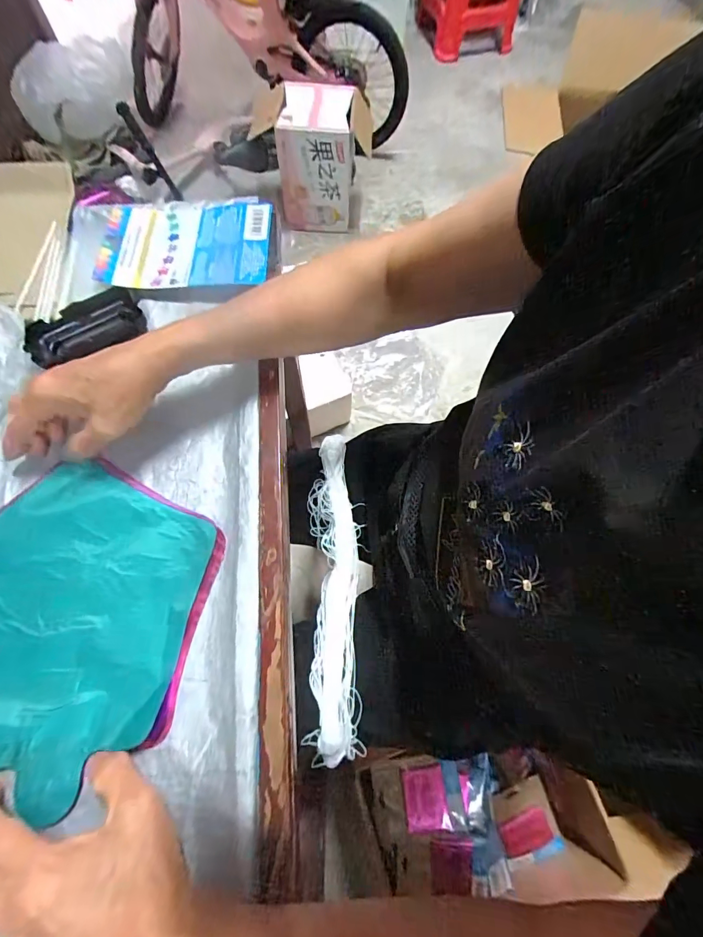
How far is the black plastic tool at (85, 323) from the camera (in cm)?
40.6
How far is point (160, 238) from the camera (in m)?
0.432
